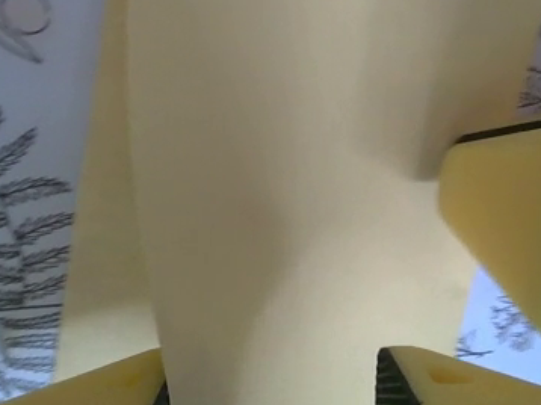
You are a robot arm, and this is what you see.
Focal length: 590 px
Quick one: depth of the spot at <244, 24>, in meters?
0.104 m
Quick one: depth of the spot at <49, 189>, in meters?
0.101 m
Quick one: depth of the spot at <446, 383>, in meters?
0.077 m
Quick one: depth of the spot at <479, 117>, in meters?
0.132 m
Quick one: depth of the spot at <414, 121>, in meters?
0.125 m
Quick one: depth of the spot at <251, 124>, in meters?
0.110 m
